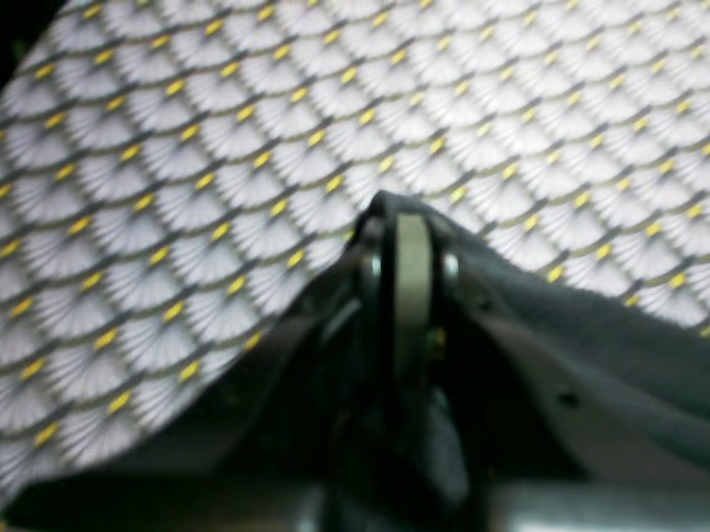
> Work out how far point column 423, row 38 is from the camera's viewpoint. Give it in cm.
The depth is 21.8 centimeters.
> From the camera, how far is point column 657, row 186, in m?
Close to 0.191 meters.
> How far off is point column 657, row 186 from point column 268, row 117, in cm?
Somewhere around 20.2 centimeters.
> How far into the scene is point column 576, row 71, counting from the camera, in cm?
Depth: 21.1 centimeters.
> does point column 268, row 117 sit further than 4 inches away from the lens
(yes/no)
Yes
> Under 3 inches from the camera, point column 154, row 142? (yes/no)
No
